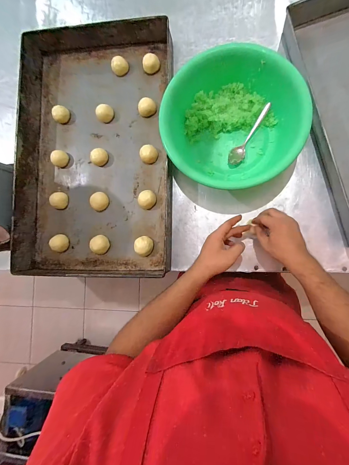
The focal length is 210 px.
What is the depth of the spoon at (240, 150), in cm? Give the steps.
Edge pixels: (268, 102), (234, 166)
Actual size across the view ≈ 18.8 cm
Size in the image = √((268 − 234)² + (166 − 102)²) = 72 px
Depth = focal length × actual size / size in the image = 210 × 18.8 / 72 = 54.8 cm
